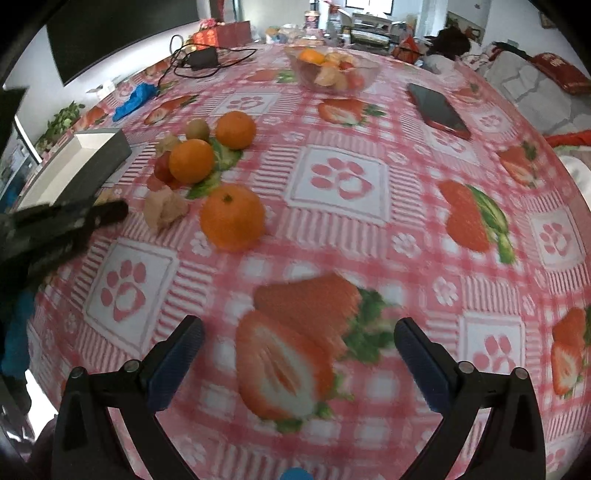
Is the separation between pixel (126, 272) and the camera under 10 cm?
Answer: nope
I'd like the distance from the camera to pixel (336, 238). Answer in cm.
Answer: 13.7 cm from the camera.
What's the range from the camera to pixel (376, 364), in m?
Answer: 0.102 m or so.
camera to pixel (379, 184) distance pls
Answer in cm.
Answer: Around 16.1 cm.
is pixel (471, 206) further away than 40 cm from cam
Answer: nope
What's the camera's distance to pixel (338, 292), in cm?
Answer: I'd estimate 12.1 cm.
